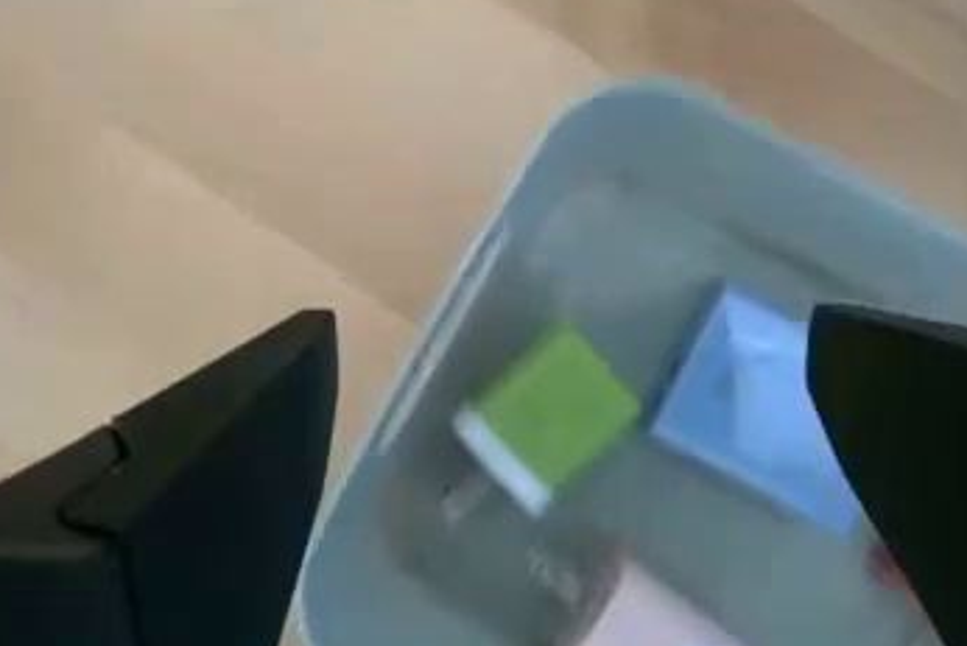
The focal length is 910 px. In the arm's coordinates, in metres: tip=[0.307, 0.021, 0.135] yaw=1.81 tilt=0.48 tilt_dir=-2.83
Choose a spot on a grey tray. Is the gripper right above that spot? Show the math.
Grey tray: pixel (504, 295)
Where the gripper would land: (559, 327)
Error right in the picture ~ -0.015 m
Error up in the picture ~ 0.009 m
Picture right, in the arm's axes = (cos(yaw), sin(yaw)) = (cos(1.81), sin(1.81)) = (-0.237, 0.972)
Picture up, in the arm's axes = (-sin(yaw), cos(yaw)) = (-0.972, -0.237)
Move = error right * picture right + error up * picture up = -0.015 * (-0.237, 0.972) + 0.009 * (-0.972, -0.237) = (-0.005, -0.017) m
Goal = tip + move = (0.307, 0.021) + (-0.005, -0.017) = (0.302, 0.004) m
Distance to move = sqrt((-0.005)**2 + (-0.017)**2) = 0.018 m
Lined up (within 0.02 m)? 0.018 < 0.02, so yes
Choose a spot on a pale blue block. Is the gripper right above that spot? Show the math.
Pale blue block: pixel (742, 401)
Where the gripper would land: (559, 327)
Error right in the picture ~ 0.046 m
Error up in the picture ~ -0.018 m
Picture right, in the arm's axes = (cos(yaw), sin(yaw)) = (cos(1.81), sin(1.81)) = (-0.237, 0.972)
Picture up, in the arm's axes = (-sin(yaw), cos(yaw)) = (-0.972, -0.237)
Move = error right * picture right + error up * picture up = 0.046 * (-0.237, 0.972) + (-0.018) * (-0.972, -0.237) = (0.007, 0.049) m
Goal = tip + move = (0.307, 0.021) + (0.007, 0.049) = (0.314, 0.070) m
Distance to move = sqrt(0.007**2 + 0.049**2) = 0.049 m
Lined up (within 0.02 m)? 0.049 >= 0.02, so no
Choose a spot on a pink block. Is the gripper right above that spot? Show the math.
Pink block: pixel (663, 639)
Where the gripper would land: (559, 327)
Error right in the picture ~ 0.023 m
Error up in the picture ~ -0.070 m
Picture right, in the arm's axes = (cos(yaw), sin(yaw)) = (cos(1.81), sin(1.81)) = (-0.237, 0.972)
Picture up, in the arm's axes = (-sin(yaw), cos(yaw)) = (-0.972, -0.237)
Move = error right * picture right + error up * picture up = 0.023 * (-0.237, 0.972) + (-0.070) * (-0.972, -0.237) = (0.063, 0.039) m
Goal = tip + move = (0.307, 0.021) + (0.063, 0.039) = (0.370, 0.060) m
Distance to move = sqrt(0.063**2 + 0.039**2) = 0.074 m
Lined up (within 0.02 m)? 0.074 >= 0.02, so no
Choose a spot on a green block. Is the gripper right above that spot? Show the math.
Green block: pixel (549, 406)
Where the gripper would land: (559, 327)
Error right in the picture ~ -0.003 m
Error up in the picture ~ -0.020 m
Picture right, in the arm's axes = (cos(yaw), sin(yaw)) = (cos(1.81), sin(1.81)) = (-0.237, 0.972)
Picture up, in the arm's axes = (-sin(yaw), cos(yaw)) = (-0.972, -0.237)
Move = error right * picture right + error up * picture up = -0.003 * (-0.237, 0.972) + (-0.020) * (-0.972, -0.237) = (0.020, 0.002) m
Goal = tip + move = (0.307, 0.021) + (0.020, 0.002) = (0.327, 0.023) m
Distance to move = sqrt(0.020**2 + 0.002**2) = 0.02010 m
Lined up (within 0.02 m)? 0.02010 >= 0.02, so no
